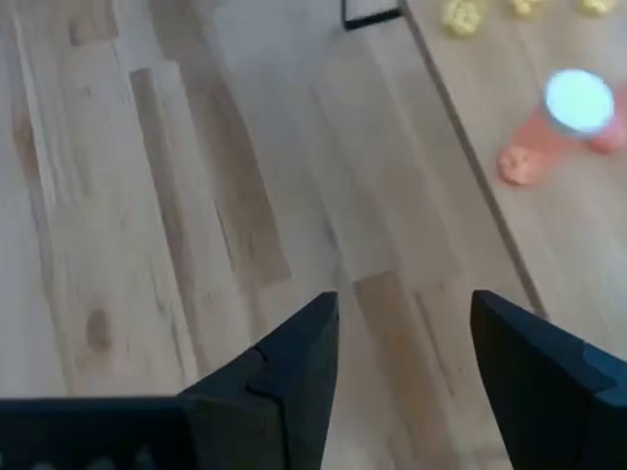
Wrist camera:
(1) Hey, how wide's the white cap near (579, 102)? A rough figure will do. Spell it out.
Solution: three centimetres
